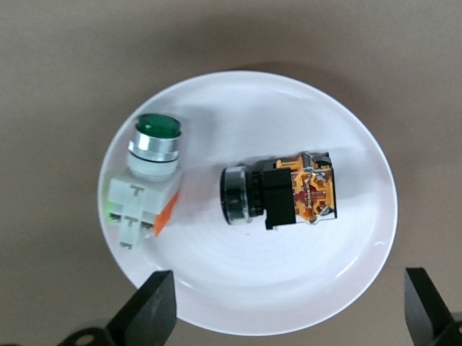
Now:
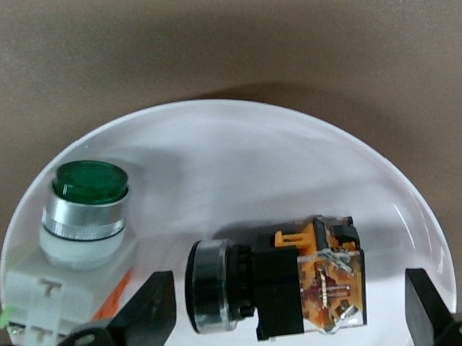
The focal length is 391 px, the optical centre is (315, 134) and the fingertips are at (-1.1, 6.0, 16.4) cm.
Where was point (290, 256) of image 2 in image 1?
[286, 172]
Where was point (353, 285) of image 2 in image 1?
[327, 190]
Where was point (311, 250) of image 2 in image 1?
[300, 169]
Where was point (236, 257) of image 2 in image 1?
[251, 176]
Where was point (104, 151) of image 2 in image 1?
[164, 108]
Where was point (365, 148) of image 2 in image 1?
[336, 104]
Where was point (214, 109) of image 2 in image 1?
[237, 78]
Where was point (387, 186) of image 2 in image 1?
[351, 131]
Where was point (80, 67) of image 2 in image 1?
[147, 52]
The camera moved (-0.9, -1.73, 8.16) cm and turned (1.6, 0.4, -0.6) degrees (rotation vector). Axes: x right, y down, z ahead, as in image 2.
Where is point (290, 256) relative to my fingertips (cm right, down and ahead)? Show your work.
In image 1: (286, 172)
Lens distortion: small
With the camera's turn undone = (286, 172) rotated by (-1.6, -0.4, 0.6) degrees = (283, 183)
Disparity in y = 183 - 256 = -73 px
Pixels from centre = 183 - 134 = 49 px
Depth = (focal length · move down - pixels from centre · move ahead) / disparity = (391 · (-1.73) - 49 · 8.16) / (-73) = (-676.43 - 399.84) / (-73) = -1076.27 / (-73) = 14.7 cm
Right of the camera = (x - centre x) · depth / focal length = (290 - 315) · 14.7 / 391 = -0.9 cm
Down from the camera = (y - centre y) · depth / focal length = (256 - 134) · 14.7 / 391 = 4.6 cm
From the fingertips = (right, down, depth) - fingertips = (-0.9, 4.6, 14.7) - (-1.1, 6.0, 16.4) = (0.2, -1.4, -1.7) cm
Would closing now pinch that exact spot? maybe
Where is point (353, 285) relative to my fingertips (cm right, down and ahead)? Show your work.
In image 1: (327, 190)
Lens distortion: small
With the camera's turn undone = (327, 190) rotated by (-1.6, -0.4, 0.6) degrees = (324, 201)
Disparity in y = 201 - 285 = -84 px
Pixels from centre = 201 - 134 = 67 px
Depth = (focal length · move down - pixels from centre · move ahead) / disparity = (391 · (-1.73) - 67 · 8.16) / (-84) = (-676.43 - 546.72) / (-84) = -1223.15 / (-84) = 14.6 cm
Right of the camera = (x - centre x) · depth / focal length = (353 - 315) · 14.6 / 391 = 1.4 cm
Down from the camera = (y - centre y) · depth / focal length = (285 - 134) · 14.6 / 391 = 5.6 cm
From the fingertips = (right, down, depth) - fingertips = (1.4, 5.6, 14.6) - (-1.1, 6.0, 16.4) = (2.5, -0.4, -1.8) cm
Would closing now pinch that exact spot? maybe
